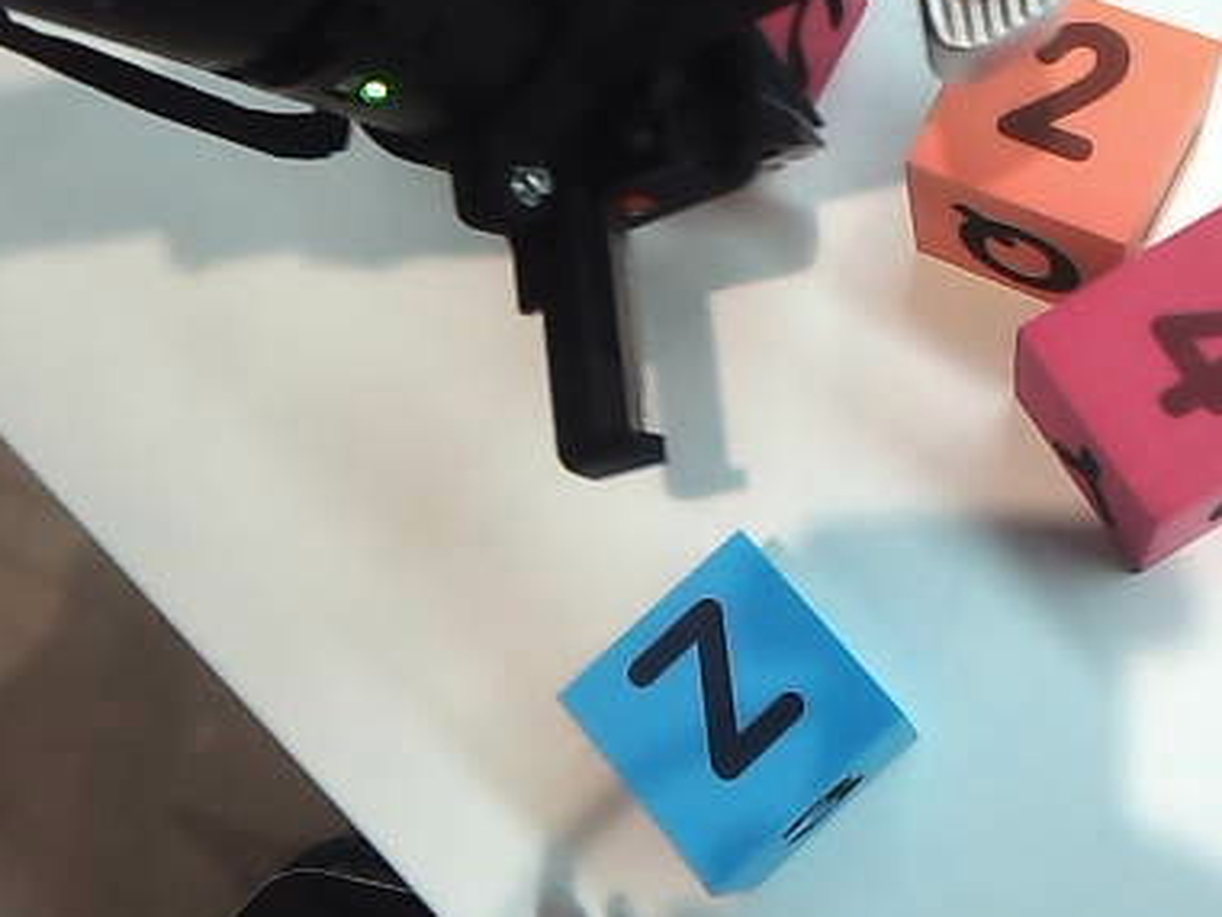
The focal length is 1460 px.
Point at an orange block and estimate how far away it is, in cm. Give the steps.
Pixel: (1043, 165)
Opposite edges: (1000, 279), (1108, 7)
Span in the image = sqrt((1108 - 1000)^2 + (279 - 7)^2) = 293 px
Physical span ≈ 6.5 cm
Depth = focal length * physical span / span in the image = 1460 * 6.5 / 293 = 32.4 cm
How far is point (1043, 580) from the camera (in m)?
0.331
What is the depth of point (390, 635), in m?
0.355
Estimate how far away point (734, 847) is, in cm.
27.6
